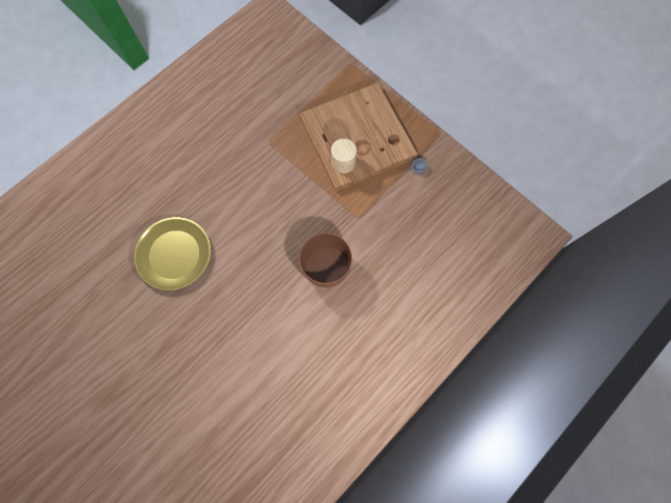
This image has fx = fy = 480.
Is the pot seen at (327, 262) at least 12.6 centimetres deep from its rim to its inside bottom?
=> No.
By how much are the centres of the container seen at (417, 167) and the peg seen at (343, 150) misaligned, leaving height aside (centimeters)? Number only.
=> 17.1
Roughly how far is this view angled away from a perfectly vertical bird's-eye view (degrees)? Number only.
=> 17
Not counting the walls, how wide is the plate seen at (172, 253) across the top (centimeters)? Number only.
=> 15.4
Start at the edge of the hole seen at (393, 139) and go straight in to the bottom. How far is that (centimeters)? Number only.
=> 1.6
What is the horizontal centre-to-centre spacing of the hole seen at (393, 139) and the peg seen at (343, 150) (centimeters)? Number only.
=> 12.7
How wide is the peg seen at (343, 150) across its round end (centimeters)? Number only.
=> 5.4
